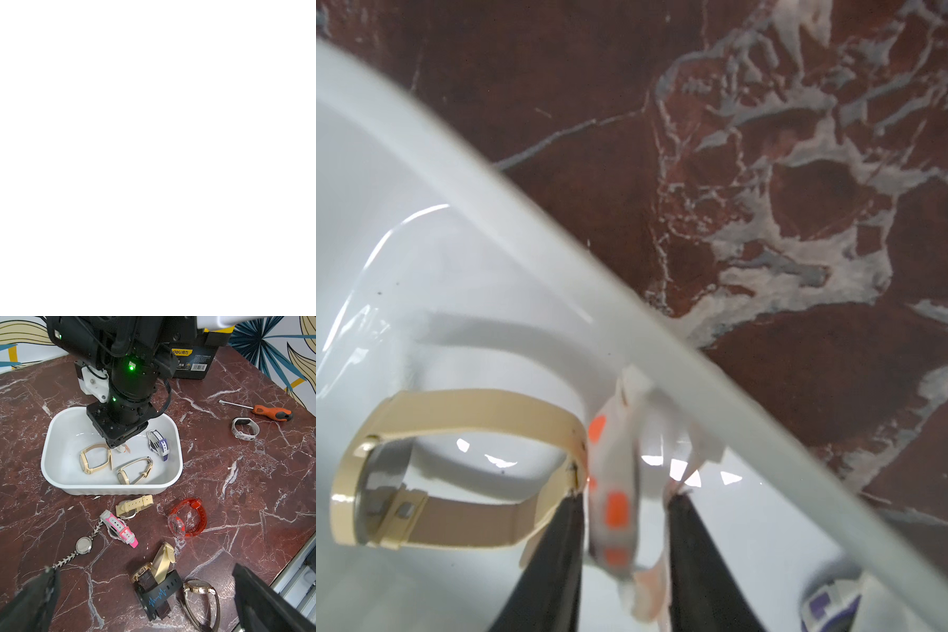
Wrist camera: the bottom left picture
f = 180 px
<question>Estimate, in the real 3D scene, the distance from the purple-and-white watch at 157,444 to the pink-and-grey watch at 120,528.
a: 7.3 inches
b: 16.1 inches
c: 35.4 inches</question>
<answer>a</answer>
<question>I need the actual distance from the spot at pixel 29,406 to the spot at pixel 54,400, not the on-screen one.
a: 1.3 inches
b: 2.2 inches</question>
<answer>b</answer>
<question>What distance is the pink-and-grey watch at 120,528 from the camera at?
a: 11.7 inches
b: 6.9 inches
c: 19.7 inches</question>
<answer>a</answer>
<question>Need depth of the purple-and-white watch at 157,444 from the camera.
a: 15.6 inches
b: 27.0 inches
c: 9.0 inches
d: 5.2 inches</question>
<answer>a</answer>
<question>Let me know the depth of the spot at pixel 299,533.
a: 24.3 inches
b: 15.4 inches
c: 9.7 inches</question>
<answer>b</answer>
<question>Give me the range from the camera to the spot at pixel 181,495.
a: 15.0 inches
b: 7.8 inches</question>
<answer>a</answer>
